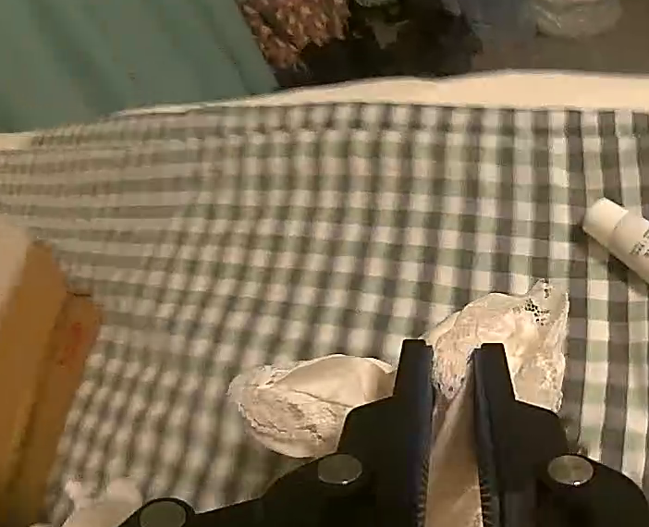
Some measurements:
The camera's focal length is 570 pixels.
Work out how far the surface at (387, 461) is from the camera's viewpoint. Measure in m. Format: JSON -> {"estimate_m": 0.086}
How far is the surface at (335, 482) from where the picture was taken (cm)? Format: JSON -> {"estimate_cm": 8.0}
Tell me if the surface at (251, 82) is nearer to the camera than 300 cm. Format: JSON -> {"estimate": true}
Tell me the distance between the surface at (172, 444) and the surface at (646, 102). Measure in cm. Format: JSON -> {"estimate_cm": 31.1}
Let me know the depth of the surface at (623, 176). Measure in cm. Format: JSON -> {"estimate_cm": 24.2}
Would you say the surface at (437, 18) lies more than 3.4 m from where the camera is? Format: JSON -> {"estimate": false}
